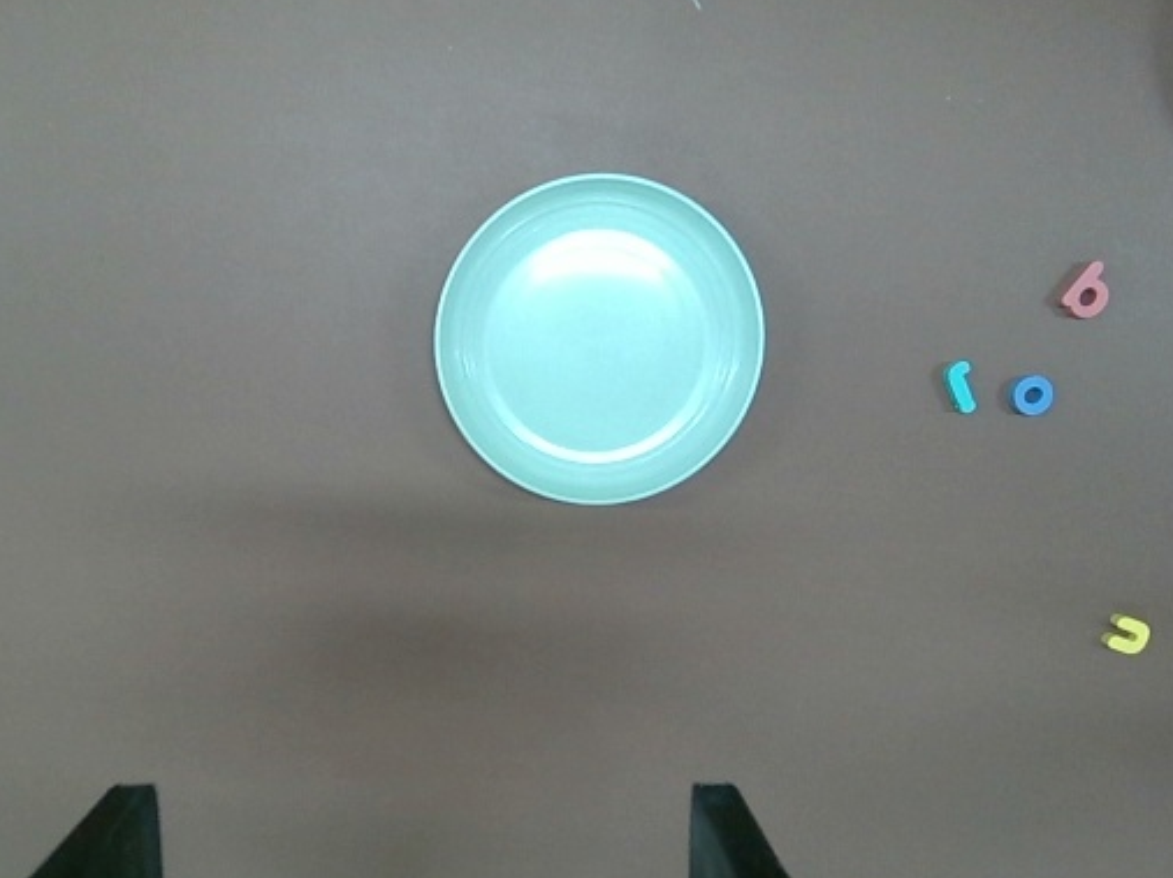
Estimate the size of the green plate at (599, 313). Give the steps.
Physical size ≈ 19.7 cm
Opposite edges: (600, 174), (600, 503)
Size in pixels = 503 − 174 = 329 px
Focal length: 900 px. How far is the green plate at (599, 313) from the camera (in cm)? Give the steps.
Depth = focal length × physical size ÷ size in pixels = 900 × 19.7 ÷ 329 = 53.9 cm
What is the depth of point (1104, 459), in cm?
57.6
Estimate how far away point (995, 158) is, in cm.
54.5
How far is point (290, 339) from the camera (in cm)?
56.5
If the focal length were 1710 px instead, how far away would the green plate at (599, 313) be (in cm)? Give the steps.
Depth = focal length × physical size ÷ size in pixels = 1710 × 19.7 ÷ 329 = 102.4 cm
